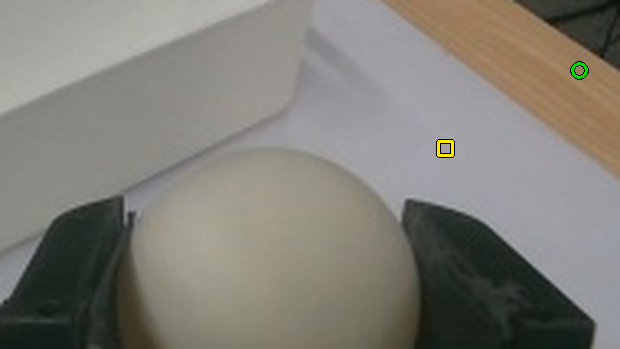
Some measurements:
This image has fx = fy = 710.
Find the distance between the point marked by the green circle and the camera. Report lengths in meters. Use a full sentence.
The point marked by the green circle sits 0.493m from the camera.
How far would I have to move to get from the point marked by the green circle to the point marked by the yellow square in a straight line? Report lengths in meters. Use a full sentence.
distance from the point marked by the green circle to the point marked by the yellow square is roughly 0.137m
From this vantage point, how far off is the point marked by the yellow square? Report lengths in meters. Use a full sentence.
The image puts the point marked by the yellow square at a depth of 0.411m.
